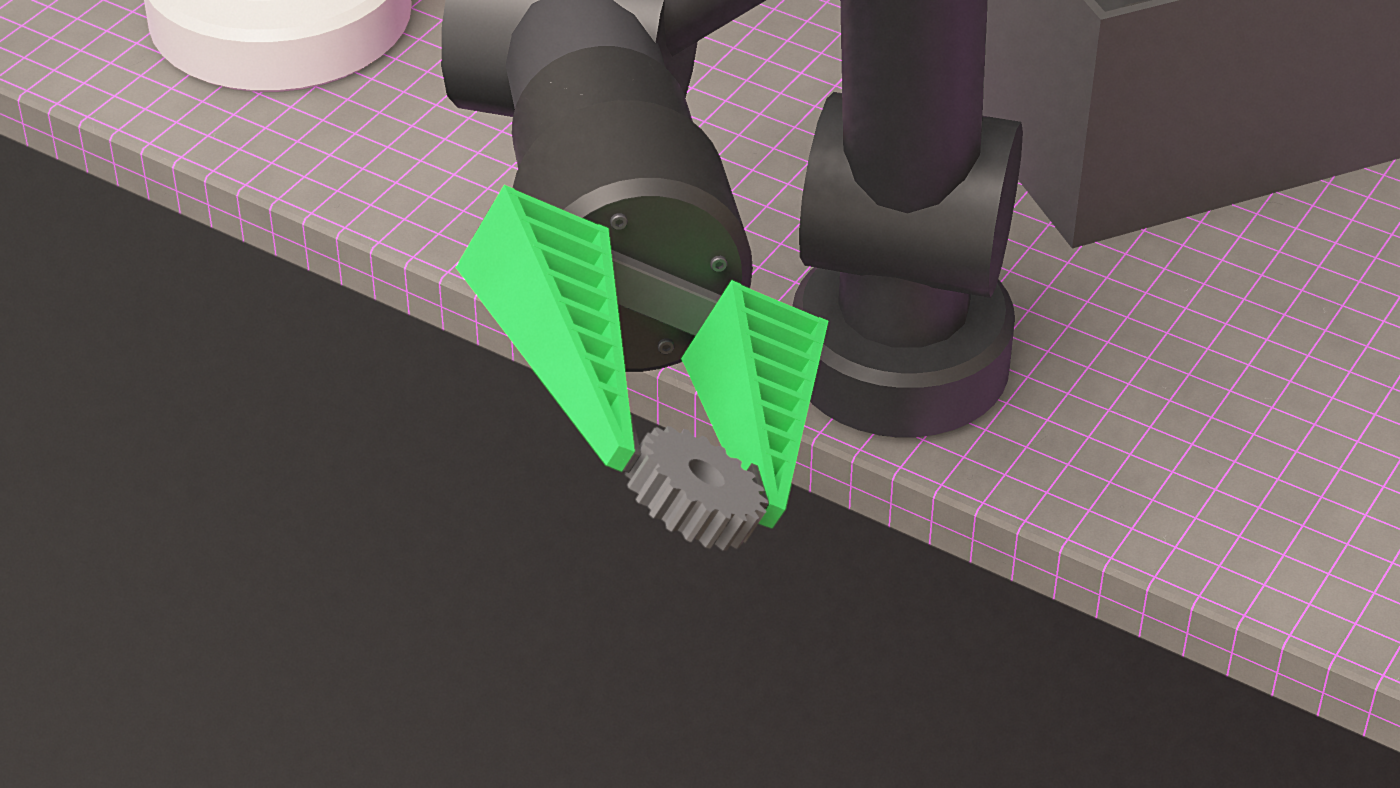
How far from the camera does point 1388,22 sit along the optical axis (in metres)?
1.16

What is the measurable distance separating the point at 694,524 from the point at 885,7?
0.951 ft

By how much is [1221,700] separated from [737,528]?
4.826 feet

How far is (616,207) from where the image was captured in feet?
2.59

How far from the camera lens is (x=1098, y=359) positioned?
1.12 metres

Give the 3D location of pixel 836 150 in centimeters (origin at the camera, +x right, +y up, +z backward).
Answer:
(5.2, 9.2, -103.0)

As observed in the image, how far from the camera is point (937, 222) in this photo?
1023 mm

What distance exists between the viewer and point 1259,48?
44.86 inches

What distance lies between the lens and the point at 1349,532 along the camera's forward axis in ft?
3.45

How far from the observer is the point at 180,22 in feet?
4.07

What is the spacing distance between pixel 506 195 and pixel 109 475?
1.58 m

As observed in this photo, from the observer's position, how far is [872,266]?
104.5cm

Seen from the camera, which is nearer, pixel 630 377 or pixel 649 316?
pixel 649 316

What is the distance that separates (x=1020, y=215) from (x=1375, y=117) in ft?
0.53

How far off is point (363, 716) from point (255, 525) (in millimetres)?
230

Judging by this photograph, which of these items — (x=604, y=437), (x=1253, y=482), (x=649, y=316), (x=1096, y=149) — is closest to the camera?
(x=604, y=437)

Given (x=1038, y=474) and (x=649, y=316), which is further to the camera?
(x=1038, y=474)

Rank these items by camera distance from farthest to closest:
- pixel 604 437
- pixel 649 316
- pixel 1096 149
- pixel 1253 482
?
pixel 1096 149 → pixel 1253 482 → pixel 649 316 → pixel 604 437

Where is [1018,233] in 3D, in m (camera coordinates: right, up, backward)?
(0.138, 0.070, -1.183)

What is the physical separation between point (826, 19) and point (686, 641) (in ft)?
3.08

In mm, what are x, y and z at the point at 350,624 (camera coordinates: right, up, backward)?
(-277, -183, -2167)

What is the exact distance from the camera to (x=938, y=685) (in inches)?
83.54
